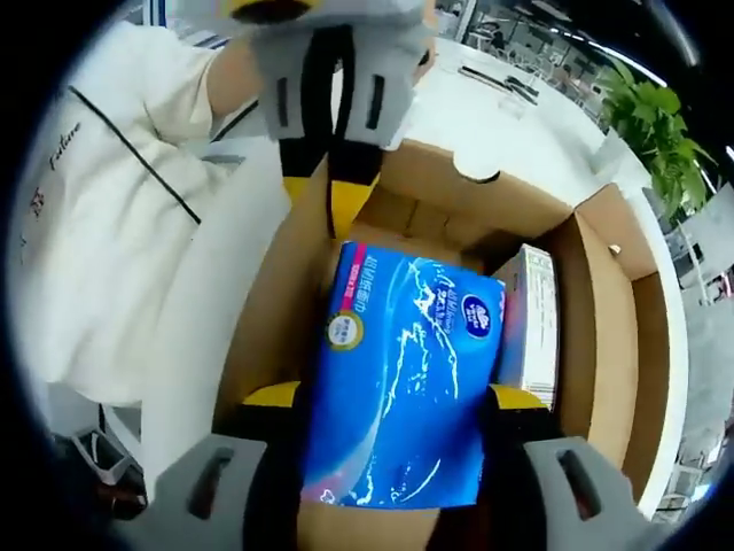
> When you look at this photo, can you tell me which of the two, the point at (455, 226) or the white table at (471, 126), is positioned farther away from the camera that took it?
the white table at (471, 126)
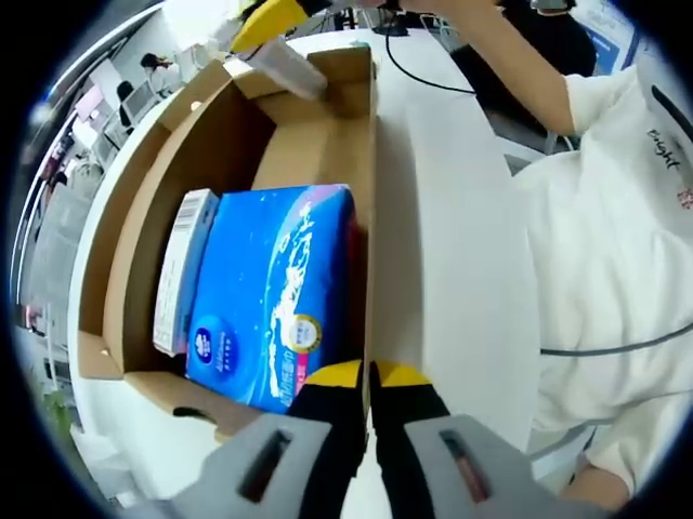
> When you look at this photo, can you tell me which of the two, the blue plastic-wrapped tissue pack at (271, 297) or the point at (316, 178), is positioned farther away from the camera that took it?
the point at (316, 178)
